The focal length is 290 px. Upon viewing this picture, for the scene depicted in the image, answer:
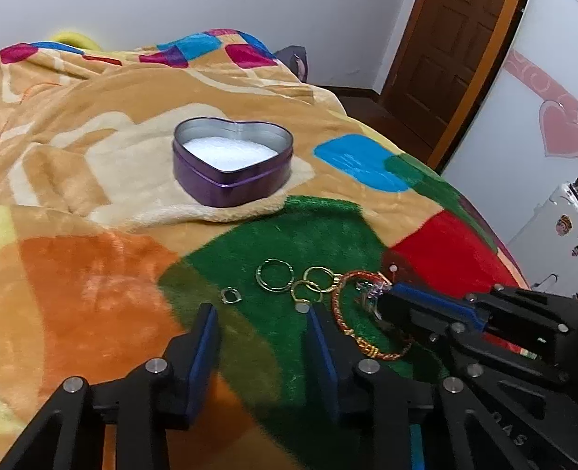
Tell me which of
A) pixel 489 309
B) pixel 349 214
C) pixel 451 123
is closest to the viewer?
pixel 489 309

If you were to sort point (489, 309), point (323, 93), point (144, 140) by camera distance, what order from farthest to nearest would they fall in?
point (323, 93), point (144, 140), point (489, 309)

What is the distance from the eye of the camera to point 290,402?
0.116 metres

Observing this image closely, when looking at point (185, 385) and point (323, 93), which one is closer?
point (185, 385)

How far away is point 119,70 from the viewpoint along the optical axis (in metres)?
0.278

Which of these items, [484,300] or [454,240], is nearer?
[484,300]

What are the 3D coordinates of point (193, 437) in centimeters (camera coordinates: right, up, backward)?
(-3.6, -7.9, -8.7)

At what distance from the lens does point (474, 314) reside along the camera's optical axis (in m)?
0.120

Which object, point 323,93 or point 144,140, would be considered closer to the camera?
point 144,140

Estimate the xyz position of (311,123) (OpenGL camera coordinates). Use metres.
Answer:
(0.028, 0.130, -0.320)

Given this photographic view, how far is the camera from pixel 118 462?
3.8 centimetres

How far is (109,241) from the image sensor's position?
0.153 metres

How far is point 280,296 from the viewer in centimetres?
16.2

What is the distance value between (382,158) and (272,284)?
218 millimetres

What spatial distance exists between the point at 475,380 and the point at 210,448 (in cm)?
10.4

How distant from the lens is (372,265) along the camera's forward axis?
194 mm

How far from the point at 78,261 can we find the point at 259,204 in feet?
0.409

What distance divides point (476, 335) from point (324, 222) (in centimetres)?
13.4

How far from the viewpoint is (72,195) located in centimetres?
17.7

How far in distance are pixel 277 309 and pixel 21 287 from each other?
13.9 cm

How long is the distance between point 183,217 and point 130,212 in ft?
0.134

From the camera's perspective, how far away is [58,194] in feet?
0.564

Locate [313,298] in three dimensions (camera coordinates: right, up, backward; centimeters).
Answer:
(1.5, -3.7, -16.6)
